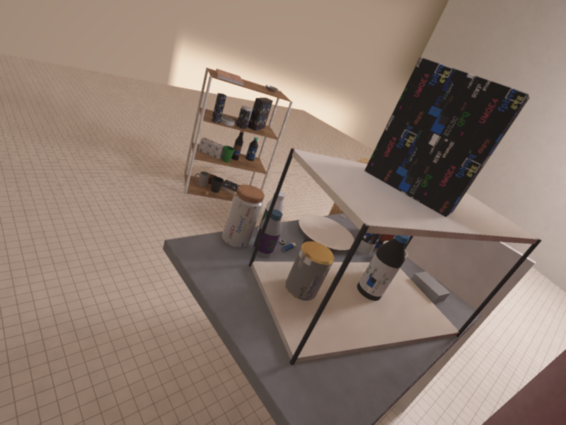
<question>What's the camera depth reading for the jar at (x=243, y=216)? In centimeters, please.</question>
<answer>~75.1cm</answer>
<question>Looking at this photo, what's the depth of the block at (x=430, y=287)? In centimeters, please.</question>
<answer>~88.6cm</answer>
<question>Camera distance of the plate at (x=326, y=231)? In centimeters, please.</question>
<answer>~101.9cm</answer>
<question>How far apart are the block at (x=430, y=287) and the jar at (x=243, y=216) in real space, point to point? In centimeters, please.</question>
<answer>~54.9cm</answer>
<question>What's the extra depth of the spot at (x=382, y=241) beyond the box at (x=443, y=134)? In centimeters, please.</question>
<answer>~47.5cm</answer>
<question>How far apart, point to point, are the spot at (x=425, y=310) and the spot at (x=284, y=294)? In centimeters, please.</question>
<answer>~38.4cm</answer>
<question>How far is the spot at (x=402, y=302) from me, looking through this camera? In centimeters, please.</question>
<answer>~81.5cm</answer>
